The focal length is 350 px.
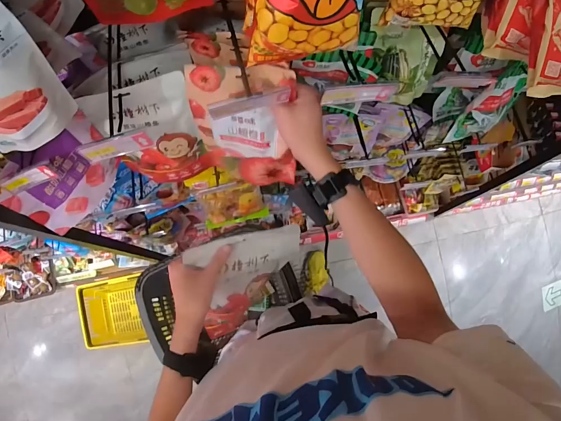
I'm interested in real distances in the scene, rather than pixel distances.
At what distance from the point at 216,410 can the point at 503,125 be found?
0.948 m

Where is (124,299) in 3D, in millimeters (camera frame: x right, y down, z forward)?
(-745, 422, 1515)

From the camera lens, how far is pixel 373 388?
251 mm

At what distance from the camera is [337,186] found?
1.492ft

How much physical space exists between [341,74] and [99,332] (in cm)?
143.2

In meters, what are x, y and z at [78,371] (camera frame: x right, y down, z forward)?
(-1.022, 0.812, 1.419)

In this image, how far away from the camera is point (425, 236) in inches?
62.11

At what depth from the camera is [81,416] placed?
1386 mm

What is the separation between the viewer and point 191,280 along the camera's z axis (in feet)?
1.621

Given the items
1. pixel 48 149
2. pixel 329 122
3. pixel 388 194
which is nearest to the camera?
pixel 48 149

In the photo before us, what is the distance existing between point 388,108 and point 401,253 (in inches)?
19.18

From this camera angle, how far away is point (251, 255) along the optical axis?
21.76 inches

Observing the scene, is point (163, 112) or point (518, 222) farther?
point (518, 222)

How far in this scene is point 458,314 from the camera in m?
1.531

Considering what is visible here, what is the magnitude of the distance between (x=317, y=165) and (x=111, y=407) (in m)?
1.663

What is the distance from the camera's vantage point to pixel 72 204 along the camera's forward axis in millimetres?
526

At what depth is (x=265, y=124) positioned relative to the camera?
0.514m

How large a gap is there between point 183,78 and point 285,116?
156 millimetres

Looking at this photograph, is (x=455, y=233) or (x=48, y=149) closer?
(x=48, y=149)

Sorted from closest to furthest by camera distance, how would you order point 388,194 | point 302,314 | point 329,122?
point 302,314, point 329,122, point 388,194

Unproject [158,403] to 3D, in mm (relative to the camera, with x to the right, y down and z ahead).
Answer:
(-170, 277, 422)

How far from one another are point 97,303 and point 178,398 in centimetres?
119.7

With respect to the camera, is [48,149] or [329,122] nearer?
[48,149]
